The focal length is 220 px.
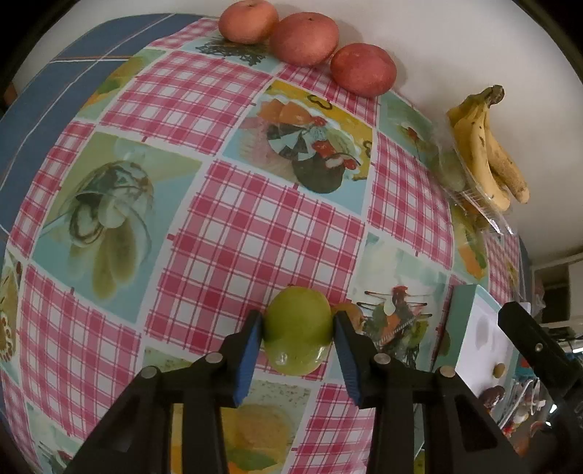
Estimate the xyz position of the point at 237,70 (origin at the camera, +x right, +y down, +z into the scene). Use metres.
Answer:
(-0.058, -0.187, 0.162)

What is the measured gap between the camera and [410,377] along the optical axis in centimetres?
6.3

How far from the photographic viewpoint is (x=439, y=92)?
0.225 meters

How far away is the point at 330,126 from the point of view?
182mm

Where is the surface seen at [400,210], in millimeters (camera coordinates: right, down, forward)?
(99, -43, 190)

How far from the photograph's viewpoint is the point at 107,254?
4.24 inches

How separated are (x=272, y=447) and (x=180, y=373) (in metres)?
0.114

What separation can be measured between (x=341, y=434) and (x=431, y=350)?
122 mm

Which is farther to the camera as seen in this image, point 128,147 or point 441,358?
point 441,358

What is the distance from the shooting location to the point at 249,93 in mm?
159

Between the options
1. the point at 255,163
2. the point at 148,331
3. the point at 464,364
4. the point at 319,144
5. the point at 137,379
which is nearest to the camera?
the point at 137,379

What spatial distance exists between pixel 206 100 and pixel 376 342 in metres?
0.245

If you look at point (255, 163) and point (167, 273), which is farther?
point (255, 163)

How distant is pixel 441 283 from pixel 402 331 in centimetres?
7.4

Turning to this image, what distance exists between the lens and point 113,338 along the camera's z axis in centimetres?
10.0

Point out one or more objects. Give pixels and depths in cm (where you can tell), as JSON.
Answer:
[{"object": "apples", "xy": [304, 38]}, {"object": "tablecloth", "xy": [233, 233], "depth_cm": 14.0}, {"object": "green fruit", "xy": [297, 334], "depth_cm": 10.7}]

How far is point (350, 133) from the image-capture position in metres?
0.189

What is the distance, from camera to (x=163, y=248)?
12.3 centimetres
